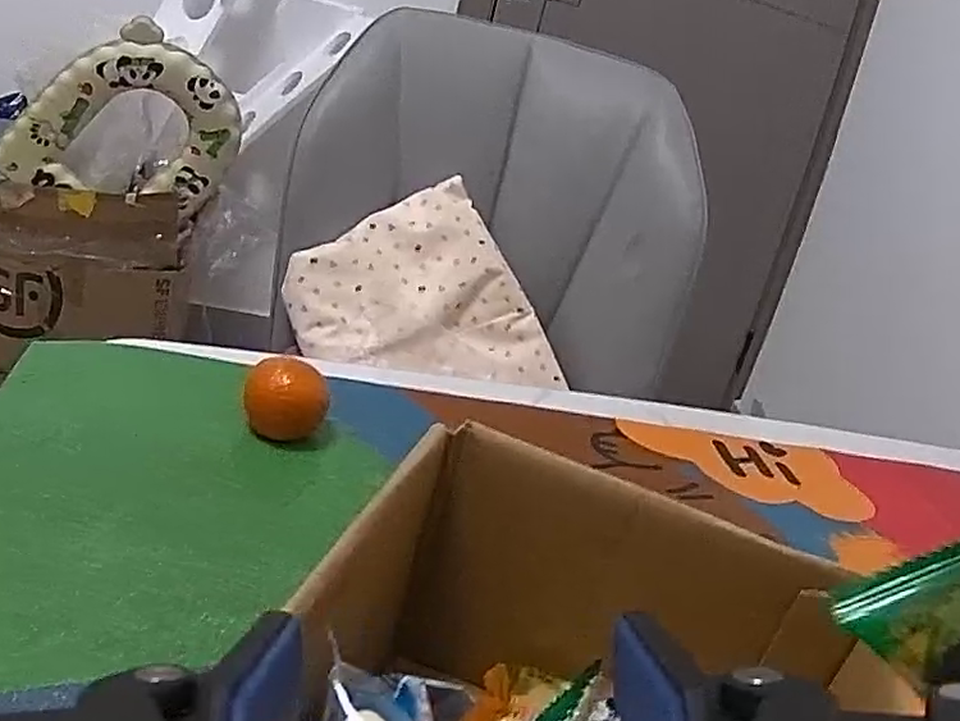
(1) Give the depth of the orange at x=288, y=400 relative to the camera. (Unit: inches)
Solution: 17.9 in
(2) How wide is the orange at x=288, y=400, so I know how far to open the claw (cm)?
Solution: 4.2 cm
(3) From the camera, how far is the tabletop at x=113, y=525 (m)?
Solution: 0.375 m
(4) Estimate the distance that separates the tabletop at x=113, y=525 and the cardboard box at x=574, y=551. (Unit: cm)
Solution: 19.4 cm
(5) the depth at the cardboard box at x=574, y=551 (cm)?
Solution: 30.2 cm
